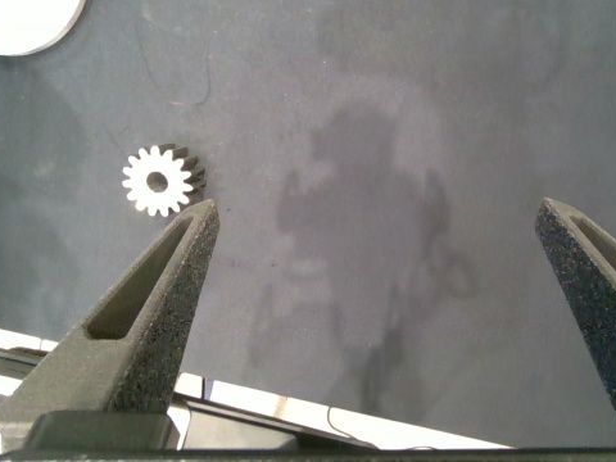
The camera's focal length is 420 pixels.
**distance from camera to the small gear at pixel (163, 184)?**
About 307 mm from the camera.

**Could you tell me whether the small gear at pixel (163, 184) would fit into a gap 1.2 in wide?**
no

